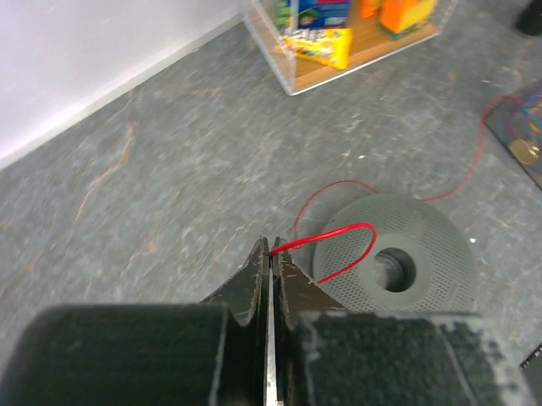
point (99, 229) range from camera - 502 millimeters.
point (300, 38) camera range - 548 millimeters.
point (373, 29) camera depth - 593 millimeters.
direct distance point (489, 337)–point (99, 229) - 553 millimeters.
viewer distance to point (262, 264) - 113 millimeters.
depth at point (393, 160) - 526 millimeters.
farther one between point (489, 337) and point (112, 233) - Point (112, 233).
